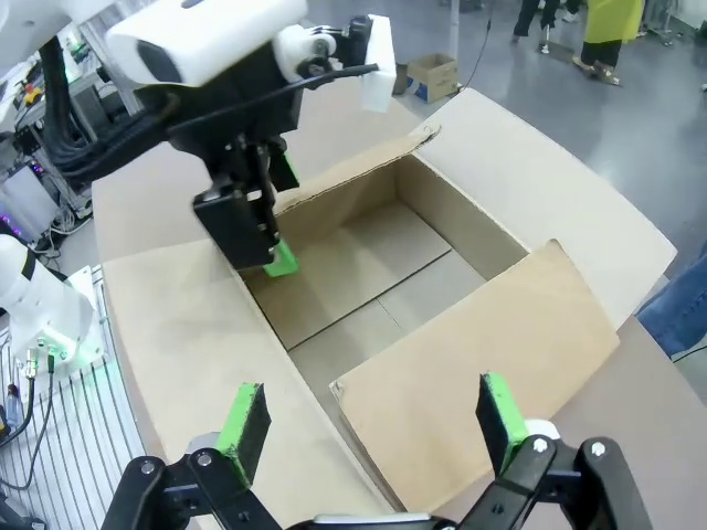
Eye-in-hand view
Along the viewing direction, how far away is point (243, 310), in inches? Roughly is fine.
about 14 in

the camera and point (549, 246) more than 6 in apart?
yes

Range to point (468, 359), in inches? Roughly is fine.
about 11 in

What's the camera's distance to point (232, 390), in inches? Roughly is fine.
about 12 in

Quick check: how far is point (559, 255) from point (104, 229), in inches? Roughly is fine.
about 27 in

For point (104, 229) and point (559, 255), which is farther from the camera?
point (104, 229)

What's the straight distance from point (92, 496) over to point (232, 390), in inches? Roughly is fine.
about 18 in

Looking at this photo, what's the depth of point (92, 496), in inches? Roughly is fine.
about 19 in

